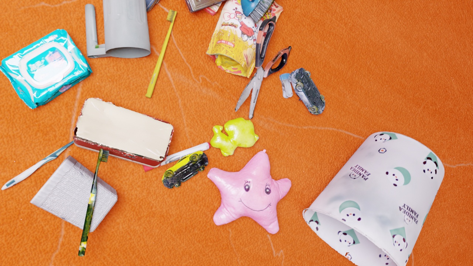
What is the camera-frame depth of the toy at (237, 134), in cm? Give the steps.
Edges: (210, 144), (253, 126)
True span parallel to the image plane ≈ 10.2 cm
Apparent span = √((253 − 210)² + (144 − 126)²) = 47 px
Focal length ≈ 340 px
Distance = focal length × true span ÷ apparent span = 340 × 10.2 ÷ 47 = 73.8 cm
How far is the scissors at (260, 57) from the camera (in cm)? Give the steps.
Edges: (275, 21), (249, 111)
True span parallel to the image plane ≈ 20.5 cm
Apparent span = √((275 − 249)² + (111 − 21)²) = 94 px
Distance = focal length × true span ÷ apparent span = 340 × 20.5 ÷ 94 = 74.1 cm
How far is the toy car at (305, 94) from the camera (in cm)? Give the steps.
Edges: (295, 69), (321, 113)
True span parallel to the image plane ≈ 11.8 cm
Apparent span = √((321 − 295)² + (113 − 69)²) = 51 px
Distance = focal length × true span ÷ apparent span = 340 × 11.8 ÷ 51 = 78.7 cm
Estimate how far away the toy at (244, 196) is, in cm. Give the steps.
Edges: (265, 149), (265, 229)
True span parallel to the image plane ≈ 17.1 cm
Apparent span = 229 − 149 = 80 px
Distance = focal length × true span ÷ apparent span = 340 × 17.1 ÷ 80 = 72.7 cm
